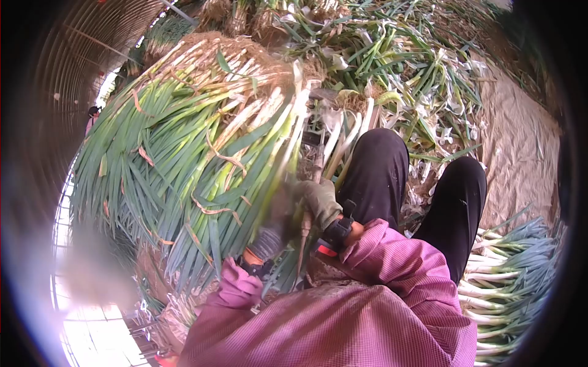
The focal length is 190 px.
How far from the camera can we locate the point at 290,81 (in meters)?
0.505

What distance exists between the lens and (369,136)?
353 mm

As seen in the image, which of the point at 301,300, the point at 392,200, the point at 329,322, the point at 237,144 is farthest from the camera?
the point at 237,144

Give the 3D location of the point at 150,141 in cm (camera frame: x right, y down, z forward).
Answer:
(-49.5, -13.4, 54.2)

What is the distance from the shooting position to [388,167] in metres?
0.337

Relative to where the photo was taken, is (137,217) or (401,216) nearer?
(137,217)

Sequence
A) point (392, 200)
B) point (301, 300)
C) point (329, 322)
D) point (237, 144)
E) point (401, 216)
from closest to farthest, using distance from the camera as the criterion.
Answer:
point (329, 322)
point (301, 300)
point (392, 200)
point (237, 144)
point (401, 216)

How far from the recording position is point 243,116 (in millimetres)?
543

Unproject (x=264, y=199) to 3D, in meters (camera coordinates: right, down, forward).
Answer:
(-0.066, 0.061, 0.559)

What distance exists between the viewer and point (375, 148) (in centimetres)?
34.4

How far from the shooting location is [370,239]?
285 mm

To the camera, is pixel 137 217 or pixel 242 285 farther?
pixel 137 217

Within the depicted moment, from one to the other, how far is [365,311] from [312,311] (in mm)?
82

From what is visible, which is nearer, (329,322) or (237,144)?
(329,322)

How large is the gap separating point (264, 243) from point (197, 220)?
25.4 centimetres

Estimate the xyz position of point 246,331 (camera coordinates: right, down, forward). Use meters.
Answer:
(-0.056, 0.215, 0.194)

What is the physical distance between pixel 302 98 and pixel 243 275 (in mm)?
508

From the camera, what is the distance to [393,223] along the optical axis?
35.3 cm

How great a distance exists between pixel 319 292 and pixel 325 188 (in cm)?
20.3

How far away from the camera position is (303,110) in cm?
55.1

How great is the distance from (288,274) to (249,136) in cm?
40.9

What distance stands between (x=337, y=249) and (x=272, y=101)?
0.437 meters

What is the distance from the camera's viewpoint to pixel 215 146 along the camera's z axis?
1.789 feet
